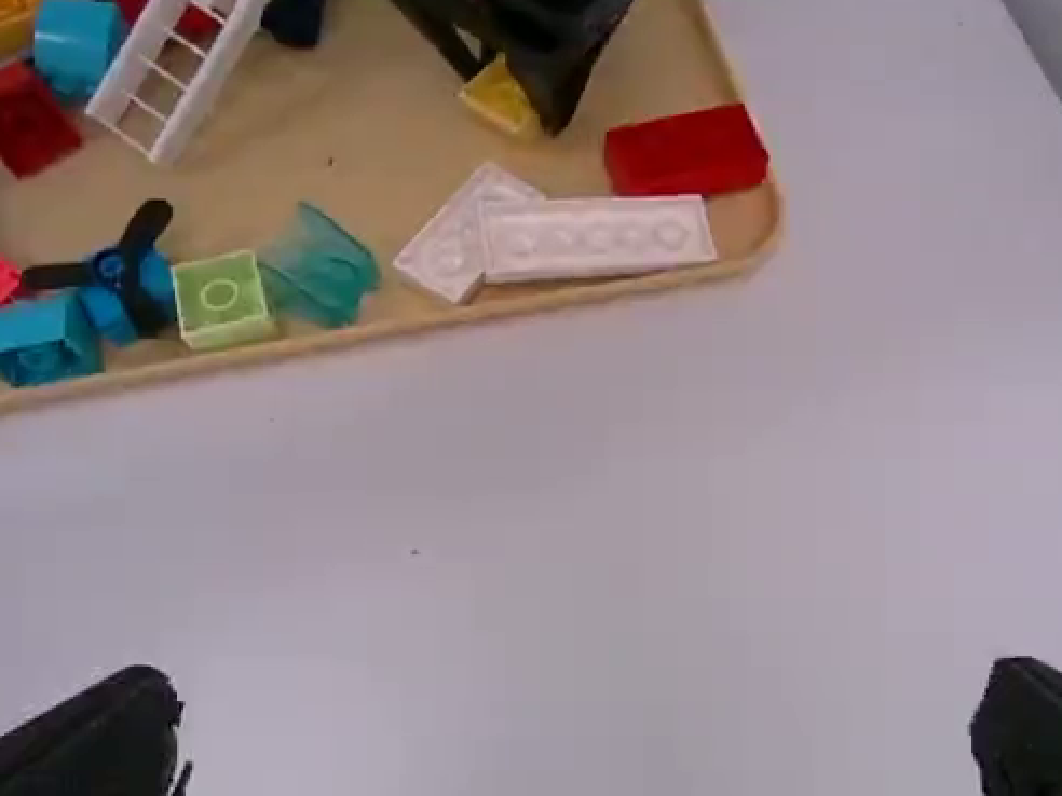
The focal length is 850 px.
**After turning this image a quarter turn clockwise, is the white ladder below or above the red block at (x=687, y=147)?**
Above.

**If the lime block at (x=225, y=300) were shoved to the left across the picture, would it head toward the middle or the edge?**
The edge.

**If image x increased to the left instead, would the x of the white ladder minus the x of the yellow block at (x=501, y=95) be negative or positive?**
Positive.

